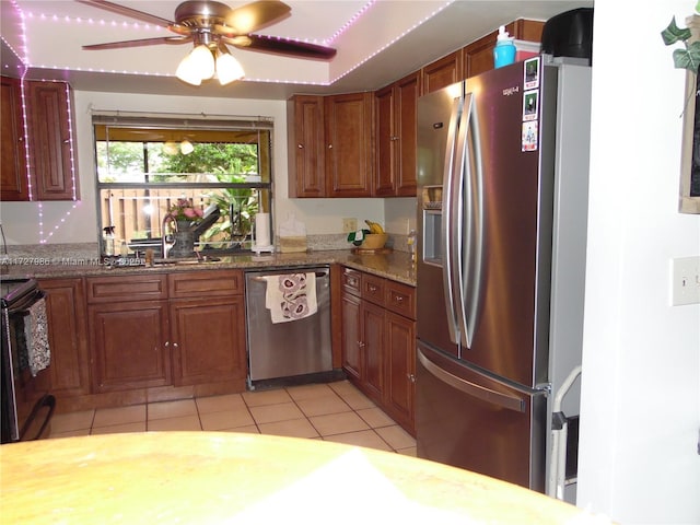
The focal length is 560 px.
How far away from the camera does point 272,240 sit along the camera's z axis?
4625 millimetres

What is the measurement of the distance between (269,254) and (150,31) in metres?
1.78

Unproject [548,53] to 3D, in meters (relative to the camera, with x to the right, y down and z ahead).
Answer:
(0.73, -0.77, 2.06)

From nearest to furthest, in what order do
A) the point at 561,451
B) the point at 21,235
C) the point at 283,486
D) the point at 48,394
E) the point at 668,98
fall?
the point at 283,486 → the point at 668,98 → the point at 561,451 → the point at 48,394 → the point at 21,235

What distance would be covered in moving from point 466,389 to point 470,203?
70cm

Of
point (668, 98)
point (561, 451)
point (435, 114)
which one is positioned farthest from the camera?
point (435, 114)

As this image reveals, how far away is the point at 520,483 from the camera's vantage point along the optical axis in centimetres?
190

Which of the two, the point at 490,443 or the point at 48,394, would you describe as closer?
the point at 490,443

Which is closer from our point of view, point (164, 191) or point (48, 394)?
point (48, 394)

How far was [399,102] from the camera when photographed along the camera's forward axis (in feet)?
12.4

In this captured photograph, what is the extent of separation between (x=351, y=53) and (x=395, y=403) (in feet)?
7.12

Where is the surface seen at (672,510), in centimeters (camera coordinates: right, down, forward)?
(89, 69, 155)

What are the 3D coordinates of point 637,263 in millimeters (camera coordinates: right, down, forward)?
(722, 1, 1407)

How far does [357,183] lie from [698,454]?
307 cm

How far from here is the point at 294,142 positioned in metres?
4.27

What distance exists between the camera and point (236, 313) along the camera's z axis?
12.6ft

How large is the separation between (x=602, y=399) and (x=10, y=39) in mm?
3410

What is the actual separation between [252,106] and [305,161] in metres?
0.66

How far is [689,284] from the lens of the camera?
4.86 feet

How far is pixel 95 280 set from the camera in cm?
355

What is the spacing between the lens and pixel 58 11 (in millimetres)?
3287

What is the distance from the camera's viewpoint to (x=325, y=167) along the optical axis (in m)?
4.30

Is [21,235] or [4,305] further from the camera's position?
[21,235]
